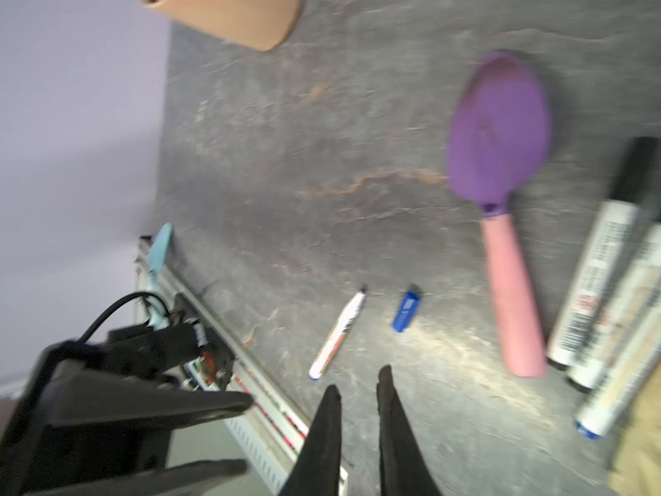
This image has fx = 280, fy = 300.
Which border of the frame, right or left, lies furthest from the purple trowel? Answer: Left
If someone looks at a mirrored copy of this photo, which side, left or right, should they search for the purple trowel? Answer: Left
If the gripper pushed the pink handle sideways away from itself, which way would the pink handle slide, right or left, from the camera's view? Answer: Right
Coming at the pink handle from the side nearest the gripper: is that from the left or right in the image? Answer: Left
